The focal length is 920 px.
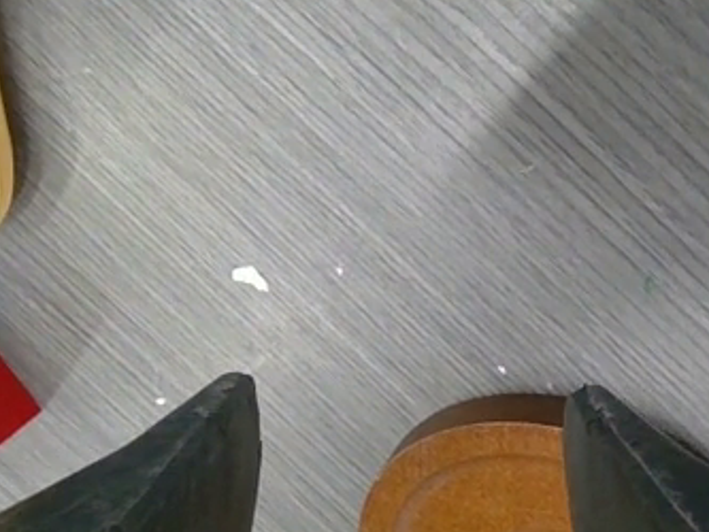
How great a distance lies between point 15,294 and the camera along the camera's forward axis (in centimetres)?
28.5

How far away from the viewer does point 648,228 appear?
0.18 m

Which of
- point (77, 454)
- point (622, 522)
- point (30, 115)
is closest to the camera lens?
point (622, 522)

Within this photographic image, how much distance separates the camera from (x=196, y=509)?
0.355 ft

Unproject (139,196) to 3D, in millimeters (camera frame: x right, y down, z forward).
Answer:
(-54, -17, 241)

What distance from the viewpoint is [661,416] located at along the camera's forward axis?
19.9cm

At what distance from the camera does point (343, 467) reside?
9.99 inches

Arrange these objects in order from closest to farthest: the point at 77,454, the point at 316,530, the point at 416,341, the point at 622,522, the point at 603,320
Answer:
1. the point at 622,522
2. the point at 603,320
3. the point at 416,341
4. the point at 316,530
5. the point at 77,454

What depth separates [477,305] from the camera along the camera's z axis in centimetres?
20.7

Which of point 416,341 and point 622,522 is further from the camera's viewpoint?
point 416,341

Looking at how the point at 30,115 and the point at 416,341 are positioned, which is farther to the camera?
the point at 30,115

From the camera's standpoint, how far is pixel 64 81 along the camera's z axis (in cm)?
23.4

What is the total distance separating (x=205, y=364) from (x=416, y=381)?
6.6cm

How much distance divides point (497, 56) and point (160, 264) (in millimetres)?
114

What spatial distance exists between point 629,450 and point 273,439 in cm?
16.7

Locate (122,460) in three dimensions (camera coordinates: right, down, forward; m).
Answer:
(-0.027, 0.023, 0.109)

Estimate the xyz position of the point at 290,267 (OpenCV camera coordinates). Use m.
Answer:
(-0.015, 0.000, 0.228)

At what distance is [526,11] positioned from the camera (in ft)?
0.56

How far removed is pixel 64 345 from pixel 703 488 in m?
0.23

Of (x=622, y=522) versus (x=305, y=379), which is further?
(x=305, y=379)

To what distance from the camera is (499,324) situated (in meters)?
0.21

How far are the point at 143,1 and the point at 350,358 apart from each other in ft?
0.32

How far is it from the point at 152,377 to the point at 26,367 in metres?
0.05
